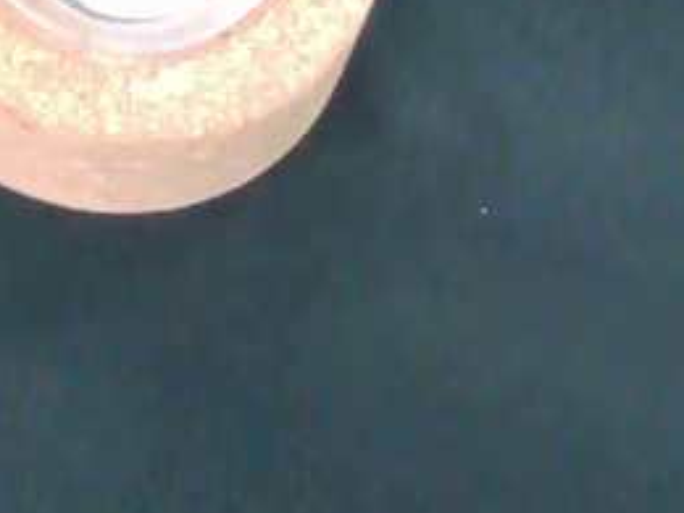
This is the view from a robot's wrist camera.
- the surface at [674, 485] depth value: 25.7 cm.
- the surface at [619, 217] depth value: 27.0 cm.
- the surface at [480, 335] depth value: 25.8 cm.
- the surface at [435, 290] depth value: 25.9 cm.
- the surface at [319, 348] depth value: 25.2 cm.
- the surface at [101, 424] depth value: 24.1 cm.
